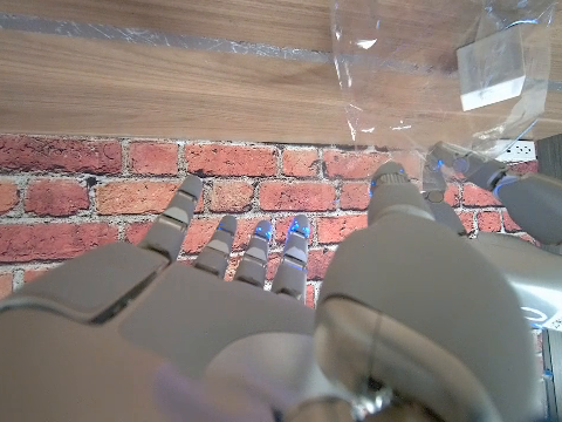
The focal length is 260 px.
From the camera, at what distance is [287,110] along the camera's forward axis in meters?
0.42

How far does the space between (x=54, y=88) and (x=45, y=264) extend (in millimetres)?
276

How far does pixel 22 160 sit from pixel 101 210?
0.14m

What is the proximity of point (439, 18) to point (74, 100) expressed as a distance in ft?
1.43

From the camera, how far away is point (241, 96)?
0.37 meters

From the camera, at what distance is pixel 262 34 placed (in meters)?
0.26

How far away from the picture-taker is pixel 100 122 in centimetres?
40.2

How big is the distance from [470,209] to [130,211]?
2.767 feet

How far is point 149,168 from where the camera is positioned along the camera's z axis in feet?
1.58

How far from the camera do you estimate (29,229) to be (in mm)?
416

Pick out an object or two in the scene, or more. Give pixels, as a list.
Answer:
- cellophane [405,70]
- cube [493,73]

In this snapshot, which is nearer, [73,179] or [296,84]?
[296,84]

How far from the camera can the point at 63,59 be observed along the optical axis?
0.870 ft

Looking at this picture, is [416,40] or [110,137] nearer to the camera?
[416,40]

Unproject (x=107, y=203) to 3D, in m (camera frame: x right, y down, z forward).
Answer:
(-0.314, -0.012, 0.455)

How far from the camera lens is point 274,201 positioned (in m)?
0.55

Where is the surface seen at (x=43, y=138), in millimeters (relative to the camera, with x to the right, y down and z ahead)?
(-409, -114, 433)
